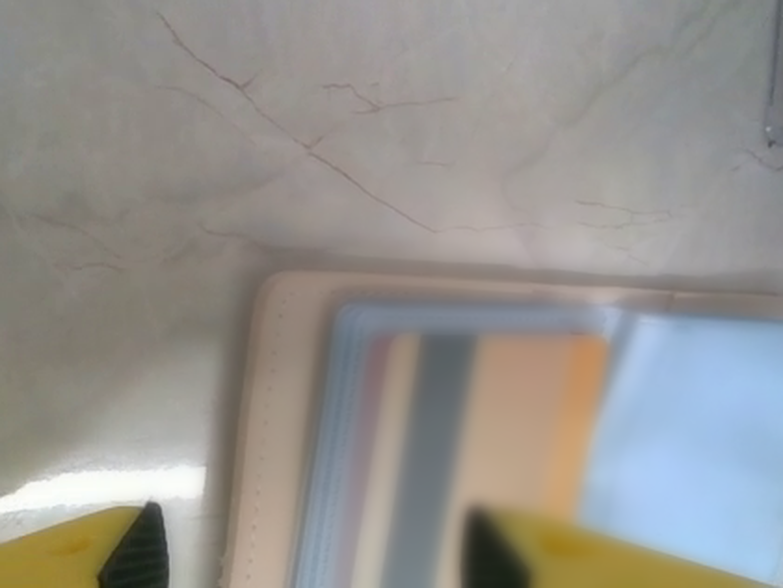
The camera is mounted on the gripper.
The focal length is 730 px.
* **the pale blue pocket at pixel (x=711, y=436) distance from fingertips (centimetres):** 12.0
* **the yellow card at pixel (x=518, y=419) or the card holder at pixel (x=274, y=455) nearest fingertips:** card holder
